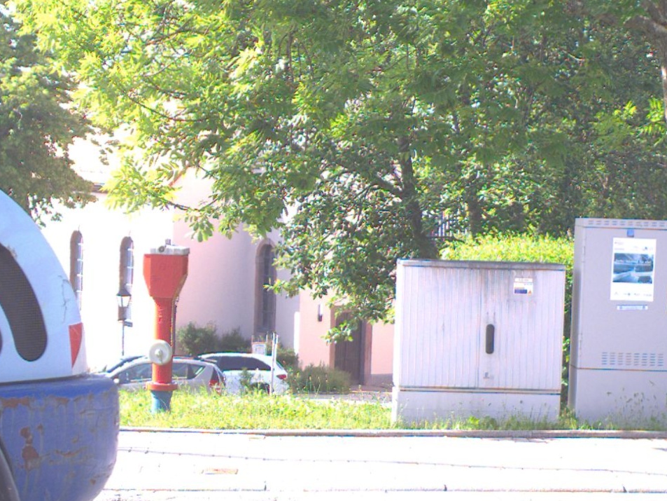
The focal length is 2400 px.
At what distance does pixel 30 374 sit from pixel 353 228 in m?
22.8

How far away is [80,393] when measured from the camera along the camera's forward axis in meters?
6.59

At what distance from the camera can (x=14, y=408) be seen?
6.20 m

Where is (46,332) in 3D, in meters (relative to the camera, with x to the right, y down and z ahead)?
(-0.77, 0.22, 6.44)

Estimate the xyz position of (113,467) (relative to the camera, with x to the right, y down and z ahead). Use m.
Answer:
(-0.60, 0.58, 6.49)

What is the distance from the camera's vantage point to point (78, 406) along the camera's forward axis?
21.1 feet

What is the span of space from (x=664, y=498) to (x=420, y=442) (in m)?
2.40

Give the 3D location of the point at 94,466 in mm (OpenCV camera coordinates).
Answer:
(-644, 577, 6453)

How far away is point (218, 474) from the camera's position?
13902 mm

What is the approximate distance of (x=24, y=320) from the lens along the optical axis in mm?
6430

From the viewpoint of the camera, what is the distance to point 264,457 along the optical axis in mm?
14586

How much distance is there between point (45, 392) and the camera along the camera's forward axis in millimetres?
6488

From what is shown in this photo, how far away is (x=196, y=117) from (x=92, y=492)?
10.6 metres

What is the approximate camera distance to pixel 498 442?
608 inches

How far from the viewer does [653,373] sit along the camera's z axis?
1616 centimetres
